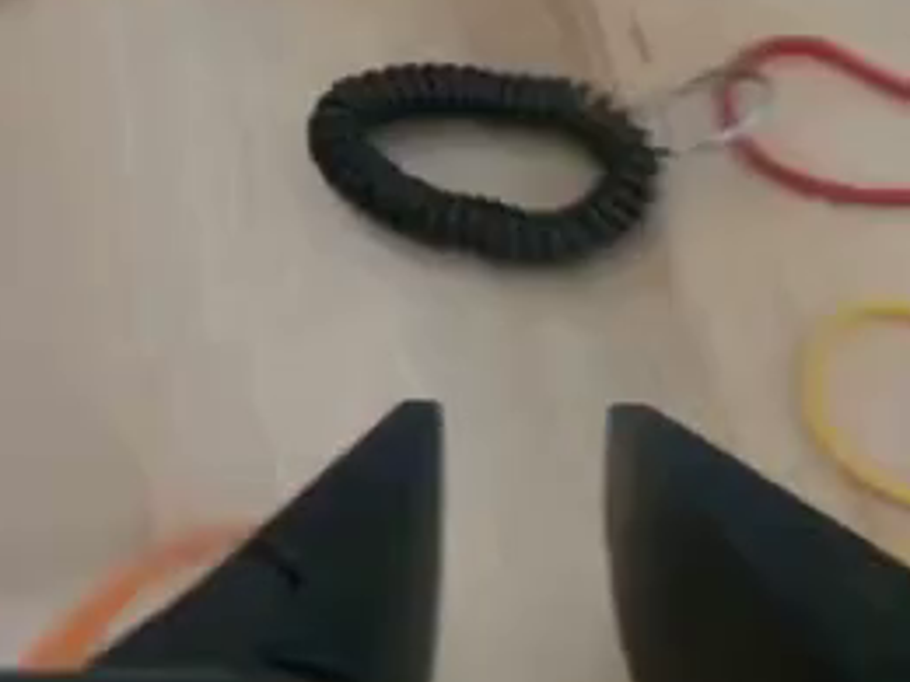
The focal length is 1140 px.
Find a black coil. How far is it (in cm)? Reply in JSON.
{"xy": [411, 92], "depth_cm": 20.1}
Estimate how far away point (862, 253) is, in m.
0.19
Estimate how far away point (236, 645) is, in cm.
6.1
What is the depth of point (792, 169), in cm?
19.7
